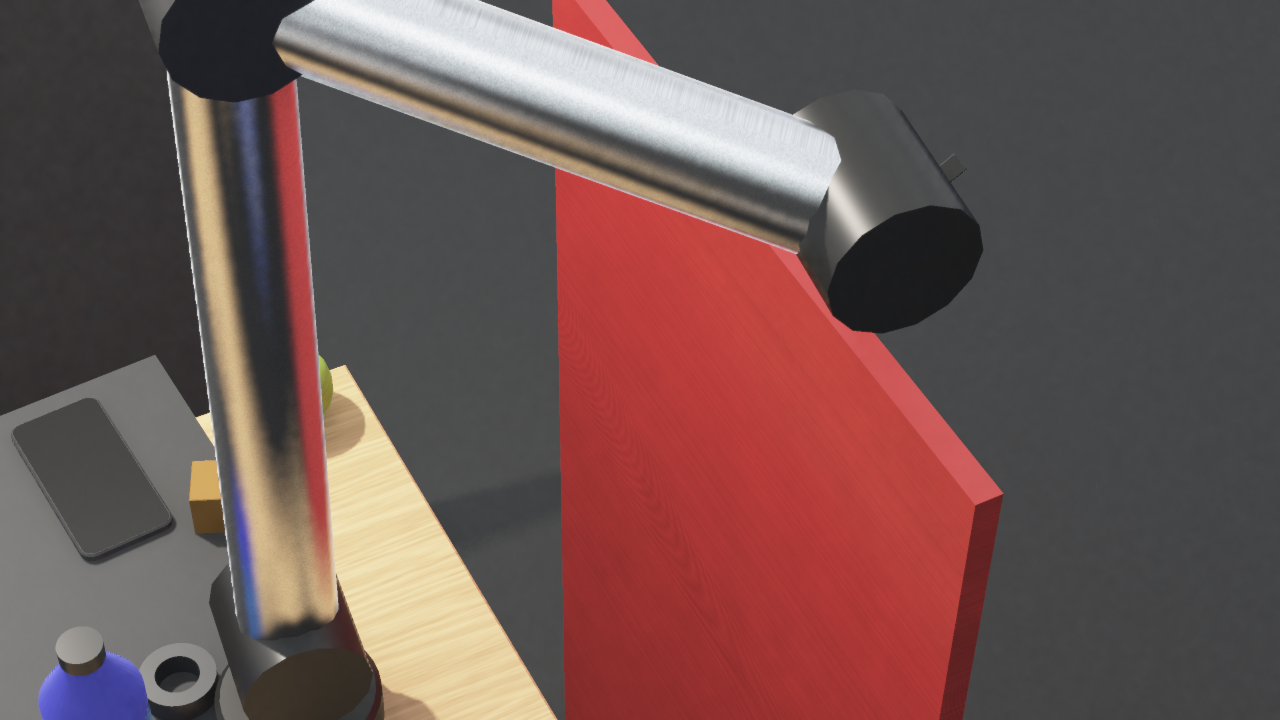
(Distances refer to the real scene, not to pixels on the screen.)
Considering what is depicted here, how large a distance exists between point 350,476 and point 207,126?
63.4 cm

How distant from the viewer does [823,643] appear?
1795 millimetres

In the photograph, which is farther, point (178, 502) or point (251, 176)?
point (178, 502)

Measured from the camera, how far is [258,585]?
160.3cm

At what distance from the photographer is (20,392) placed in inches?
92.00

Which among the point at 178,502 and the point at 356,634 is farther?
the point at 178,502

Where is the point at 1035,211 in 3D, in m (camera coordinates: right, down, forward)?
(0.487, -0.183, 3.063)

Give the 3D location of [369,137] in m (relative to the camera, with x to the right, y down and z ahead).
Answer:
(-0.342, -0.281, 3.143)

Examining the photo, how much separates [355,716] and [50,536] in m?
0.312

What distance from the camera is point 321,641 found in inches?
64.55

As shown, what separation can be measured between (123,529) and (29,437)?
0.126 meters

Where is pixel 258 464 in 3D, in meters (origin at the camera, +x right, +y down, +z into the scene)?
(-0.232, 0.064, 1.515)

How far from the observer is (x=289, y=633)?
1.636 meters

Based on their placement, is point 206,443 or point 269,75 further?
point 206,443

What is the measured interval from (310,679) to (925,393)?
1.327 metres

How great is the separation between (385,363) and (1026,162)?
33.73 inches

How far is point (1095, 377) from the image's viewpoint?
287.1 cm

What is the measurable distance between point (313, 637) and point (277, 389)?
0.236 meters

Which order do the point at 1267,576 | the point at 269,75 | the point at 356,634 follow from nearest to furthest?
the point at 269,75
the point at 356,634
the point at 1267,576

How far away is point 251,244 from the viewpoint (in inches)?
54.49

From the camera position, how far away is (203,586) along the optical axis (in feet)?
6.051

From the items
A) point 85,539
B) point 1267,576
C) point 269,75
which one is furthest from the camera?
point 1267,576

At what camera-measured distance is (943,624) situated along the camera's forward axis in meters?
1.591
